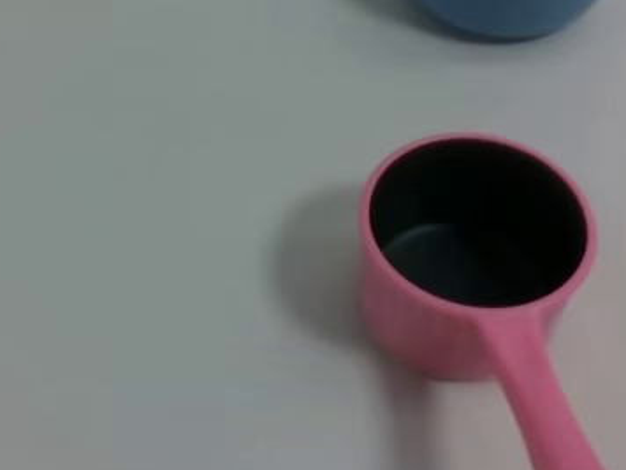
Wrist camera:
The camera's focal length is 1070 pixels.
What's the range from the camera to point (600, 76) (centimeters)?
53 cm.
How far back from the lens is the saucepan @ (477, 249) (centimeters)?
45 cm.
Point (101, 354): less than 17 cm from camera?
No.
Can you measure the saucepan @ (477, 249) to point (600, 76) (centimeters)?
13 cm.
Q: distance between point (373, 301) and point (308, 0) (centimeters)?
21 cm.
